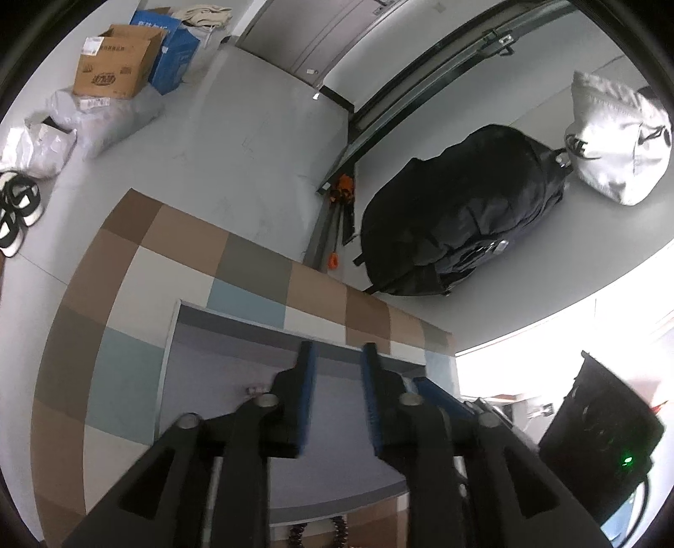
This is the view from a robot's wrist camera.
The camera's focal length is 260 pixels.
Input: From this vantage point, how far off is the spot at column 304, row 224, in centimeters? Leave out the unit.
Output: 90.2
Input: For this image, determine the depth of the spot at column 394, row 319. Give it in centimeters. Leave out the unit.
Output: 29.0
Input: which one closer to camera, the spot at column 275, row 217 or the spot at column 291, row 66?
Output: spot at column 275, row 217
